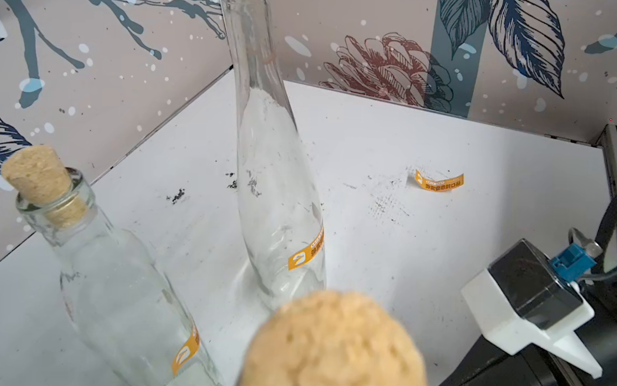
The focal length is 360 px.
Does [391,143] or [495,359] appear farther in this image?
[391,143]

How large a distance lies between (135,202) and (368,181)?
34.2 centimetres

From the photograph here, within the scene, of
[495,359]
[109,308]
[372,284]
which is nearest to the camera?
[109,308]

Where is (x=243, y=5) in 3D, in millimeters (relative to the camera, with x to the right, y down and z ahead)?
(-37, -103, 206)

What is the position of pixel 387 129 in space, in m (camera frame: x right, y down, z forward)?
(0.137, -0.104, 0.616)

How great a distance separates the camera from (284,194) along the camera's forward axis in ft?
0.950

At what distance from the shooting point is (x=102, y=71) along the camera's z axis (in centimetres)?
57.8

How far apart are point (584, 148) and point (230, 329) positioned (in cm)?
57.5

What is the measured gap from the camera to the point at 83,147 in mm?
586

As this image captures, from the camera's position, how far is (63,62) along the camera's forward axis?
1.721ft

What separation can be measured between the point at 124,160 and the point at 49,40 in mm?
189

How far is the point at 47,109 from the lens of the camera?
20.70 inches

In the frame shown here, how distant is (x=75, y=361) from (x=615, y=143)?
2.547ft

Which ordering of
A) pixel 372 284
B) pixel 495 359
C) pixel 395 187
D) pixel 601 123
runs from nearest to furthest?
pixel 495 359 → pixel 372 284 → pixel 395 187 → pixel 601 123

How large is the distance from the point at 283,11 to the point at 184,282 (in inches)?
20.83

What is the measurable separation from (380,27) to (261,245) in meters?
0.490

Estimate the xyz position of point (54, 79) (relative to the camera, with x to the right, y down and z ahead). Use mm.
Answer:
(-358, -153, 521)

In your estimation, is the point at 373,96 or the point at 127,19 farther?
the point at 373,96

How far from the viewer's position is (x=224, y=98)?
721 mm

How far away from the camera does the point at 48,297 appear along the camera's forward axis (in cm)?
45.1

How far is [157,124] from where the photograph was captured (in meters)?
0.703

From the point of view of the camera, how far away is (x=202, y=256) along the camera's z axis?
0.472m

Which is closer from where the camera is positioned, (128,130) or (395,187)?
(395,187)
